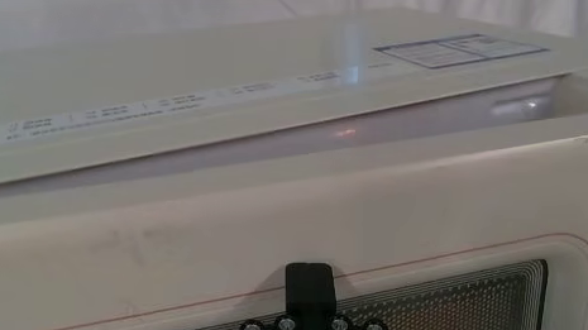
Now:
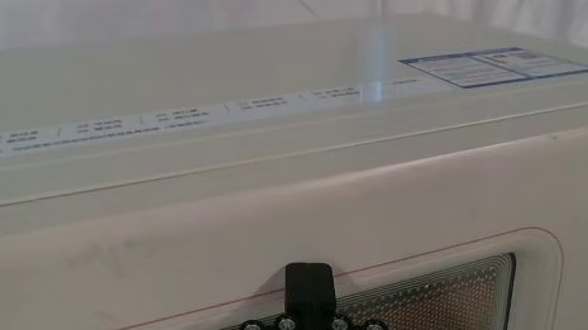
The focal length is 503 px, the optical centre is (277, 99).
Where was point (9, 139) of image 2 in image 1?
[25, 126]
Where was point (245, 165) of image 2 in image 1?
[243, 135]
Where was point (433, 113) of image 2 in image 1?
[403, 89]
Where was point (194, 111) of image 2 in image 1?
[191, 97]
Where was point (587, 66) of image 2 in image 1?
[538, 47]
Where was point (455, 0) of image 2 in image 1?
out of view
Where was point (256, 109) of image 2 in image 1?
[246, 92]
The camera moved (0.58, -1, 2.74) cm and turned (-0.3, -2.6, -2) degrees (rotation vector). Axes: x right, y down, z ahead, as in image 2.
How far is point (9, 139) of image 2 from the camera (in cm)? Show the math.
Match in image 1: (25, 126)
Lens distortion: small
With the camera's turn undone = (25, 126) rotated by (0.3, 2.6, 2) degrees = (52, 115)
Disparity in x = 52 − 9 = 43 px
Pixels from centre = 52 − 277 = -225 px
Depth = (focal length × move right − pixels from centre × move ahead) ÷ disparity = (503 × 0.58 − (-225) × 2.74) ÷ 43 = (291.74 − (-616.5)) ÷ 43 = 908.24 ÷ 43 = 21.1 cm
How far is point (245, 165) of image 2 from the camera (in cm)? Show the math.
Match in image 1: (243, 135)
Lens distortion: small
With the camera's turn undone = (243, 135) rotated by (0.3, 2.6, 2) degrees = (265, 131)
Disparity in y = 131 − 165 = -34 px
Pixels from centre = 131 − 99 = 32 px
Depth = (focal length × move down − pixels from centre × move ahead) ÷ disparity = (503 × (-1) − 32 × 2.74) ÷ (-34) = (-503 − 87.68) ÷ (-34) = -590.68 ÷ (-34) = 17.4 cm
